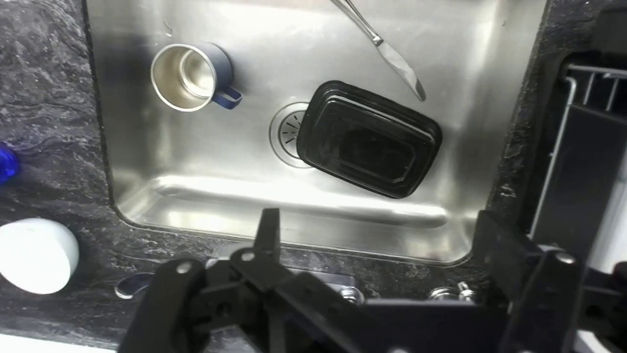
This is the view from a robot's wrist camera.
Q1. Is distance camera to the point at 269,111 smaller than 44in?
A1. yes

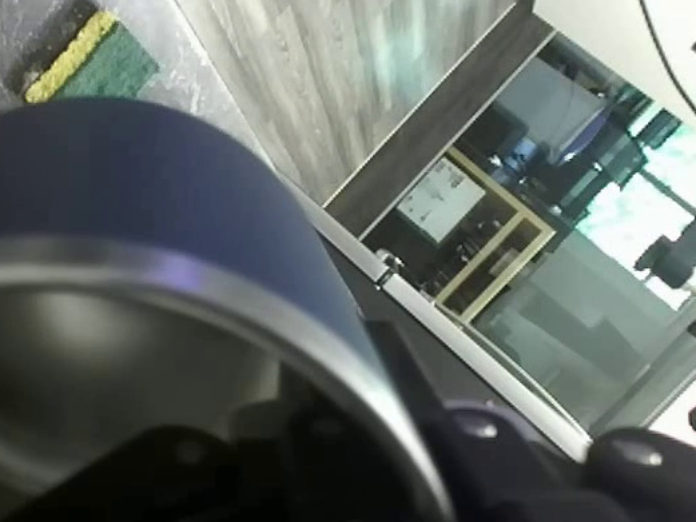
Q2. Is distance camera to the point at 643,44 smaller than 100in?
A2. no

